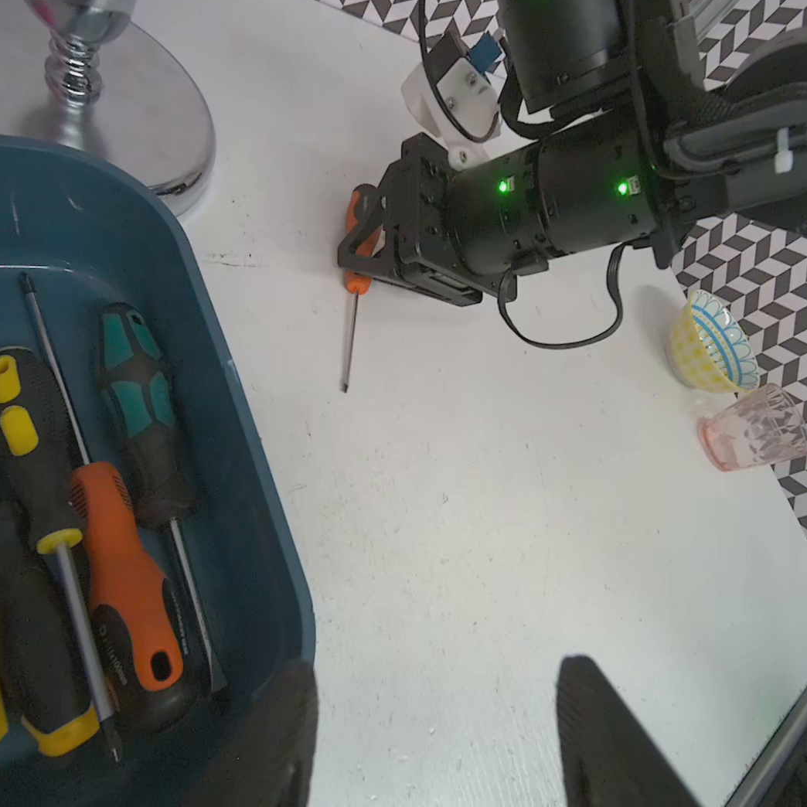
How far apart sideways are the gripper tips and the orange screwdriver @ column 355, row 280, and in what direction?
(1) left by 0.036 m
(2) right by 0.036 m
1

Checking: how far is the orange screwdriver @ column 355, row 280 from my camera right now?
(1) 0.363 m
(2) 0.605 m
1

